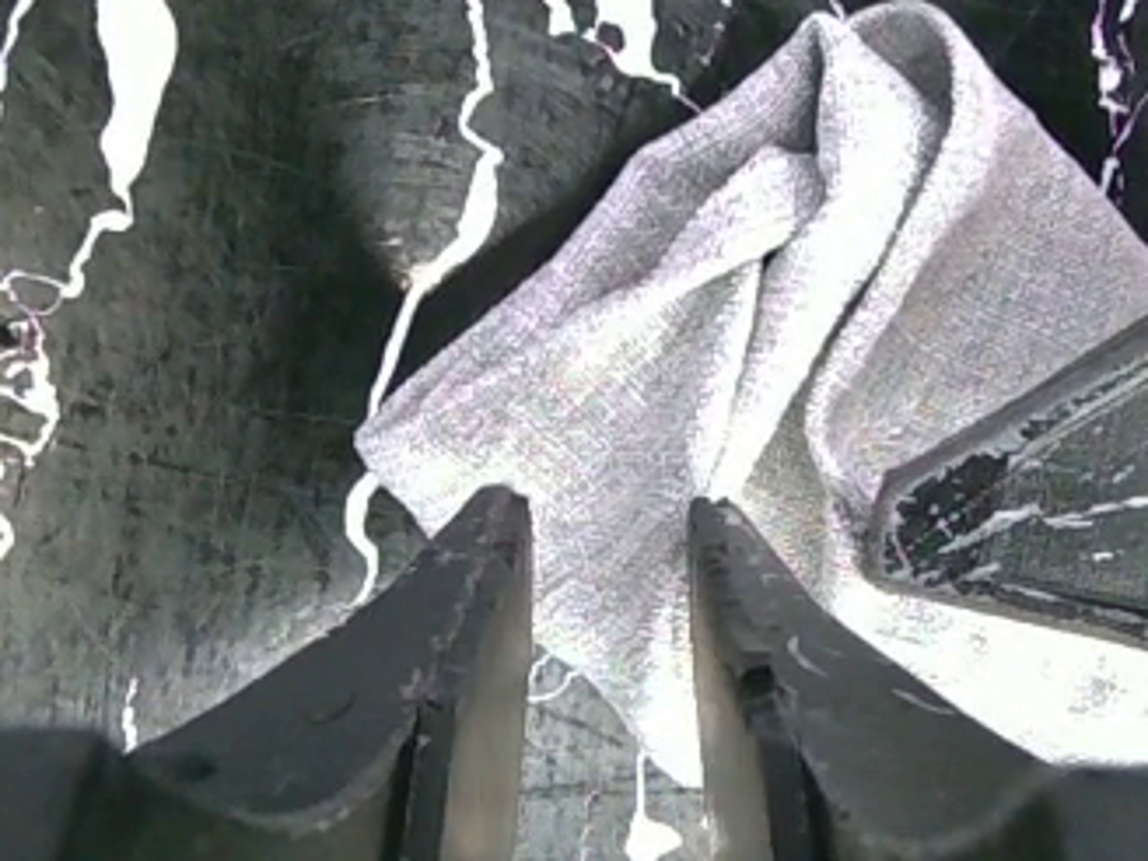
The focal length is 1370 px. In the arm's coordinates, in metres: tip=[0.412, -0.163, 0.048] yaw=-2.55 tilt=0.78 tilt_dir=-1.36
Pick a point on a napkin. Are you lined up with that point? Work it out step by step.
Napkin: pixel (733, 344)
Spot straight below the gripper: (554, 481)
Error right in the image: about 0.020 m
Error up in the image: about 0.018 m
Image right, in the arm's axes = (cos(yaw), sin(yaw)) = (cos(-2.55), sin(-2.55)) = (-0.830, -0.558)
Image up, in the arm's axes = (-sin(yaw), cos(yaw)) = (0.558, -0.830)
Move = error right * image right + error up * image up = 0.020 * (-0.830, -0.558) + 0.018 * (0.558, -0.830) = (-0.007, -0.026) m
Target = tip + move = (0.412, -0.163) + (-0.007, -0.026) = (0.405, -0.189) m
Distance to move = sqrt((-0.007)^2 + (-0.026)^2) = 0.027 m
Lined up (within 0.02 m)? 0.027 >= 0.02, so no
